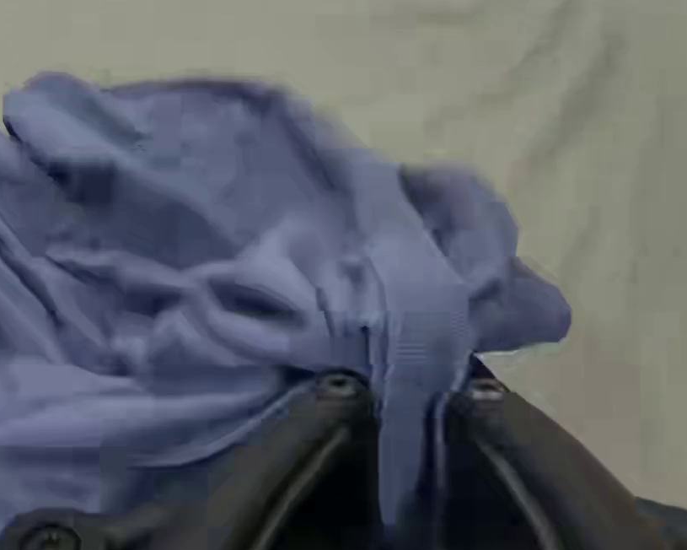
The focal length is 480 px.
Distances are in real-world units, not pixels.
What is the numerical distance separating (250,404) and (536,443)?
9.3 cm

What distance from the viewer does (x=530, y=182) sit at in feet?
0.87

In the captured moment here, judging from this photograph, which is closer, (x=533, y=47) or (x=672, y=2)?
(x=533, y=47)

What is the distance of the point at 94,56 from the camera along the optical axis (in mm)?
365

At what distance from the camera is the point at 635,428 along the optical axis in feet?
0.62

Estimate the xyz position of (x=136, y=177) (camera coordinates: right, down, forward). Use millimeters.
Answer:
(-87, -36, 189)

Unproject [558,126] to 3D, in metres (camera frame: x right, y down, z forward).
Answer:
(0.143, -0.095, 0.285)

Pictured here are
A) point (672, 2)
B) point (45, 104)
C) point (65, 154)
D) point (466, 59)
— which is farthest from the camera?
point (672, 2)

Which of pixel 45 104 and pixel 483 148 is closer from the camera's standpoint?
pixel 45 104

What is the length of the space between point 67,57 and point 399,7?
313mm

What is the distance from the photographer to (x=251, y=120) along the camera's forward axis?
0.21 metres

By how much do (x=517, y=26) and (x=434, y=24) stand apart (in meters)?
0.07

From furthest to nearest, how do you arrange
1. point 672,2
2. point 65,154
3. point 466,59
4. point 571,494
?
point 672,2 → point 466,59 → point 65,154 → point 571,494

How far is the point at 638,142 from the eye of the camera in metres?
0.27

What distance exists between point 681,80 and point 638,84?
0.05 metres

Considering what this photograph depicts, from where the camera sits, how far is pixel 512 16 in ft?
1.18

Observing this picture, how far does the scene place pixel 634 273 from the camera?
22.7 centimetres

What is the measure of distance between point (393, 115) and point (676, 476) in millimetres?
266

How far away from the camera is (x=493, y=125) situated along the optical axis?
0.29m

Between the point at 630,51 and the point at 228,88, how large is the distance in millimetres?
333

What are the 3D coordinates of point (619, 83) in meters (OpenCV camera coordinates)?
(0.212, -0.140, 0.304)

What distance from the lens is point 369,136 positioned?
293 millimetres

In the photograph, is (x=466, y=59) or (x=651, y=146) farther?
(x=466, y=59)
